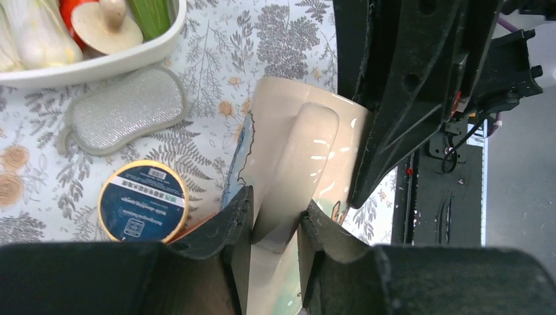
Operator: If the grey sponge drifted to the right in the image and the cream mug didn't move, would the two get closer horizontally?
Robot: Yes.
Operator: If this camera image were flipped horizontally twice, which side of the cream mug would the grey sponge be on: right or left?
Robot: Left.
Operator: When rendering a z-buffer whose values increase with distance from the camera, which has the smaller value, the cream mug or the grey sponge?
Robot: The cream mug.
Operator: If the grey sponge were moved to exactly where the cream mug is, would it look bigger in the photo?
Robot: Yes.
